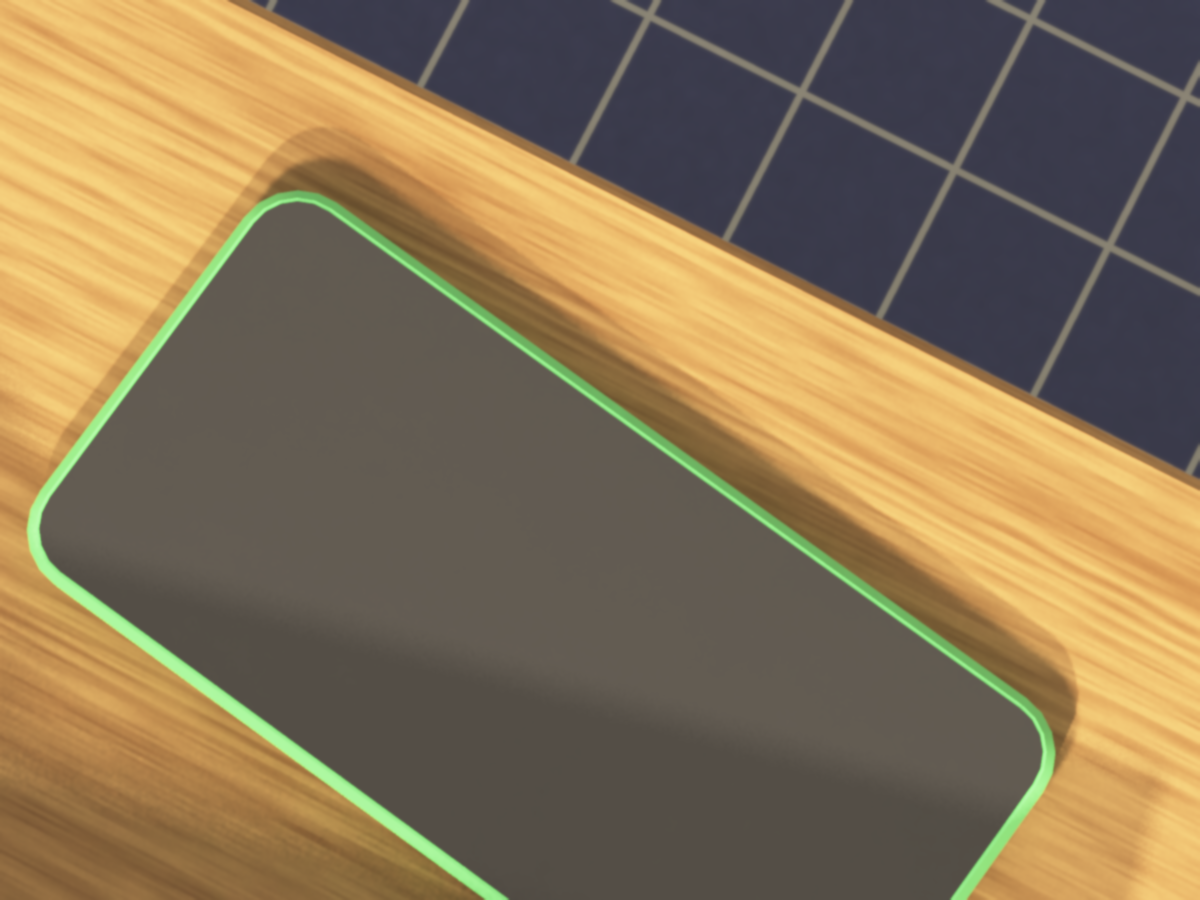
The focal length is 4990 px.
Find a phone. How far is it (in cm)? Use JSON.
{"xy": [515, 602], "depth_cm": 79.2}
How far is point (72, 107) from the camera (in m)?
0.812
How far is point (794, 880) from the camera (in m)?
0.786
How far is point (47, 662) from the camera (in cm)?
80.0
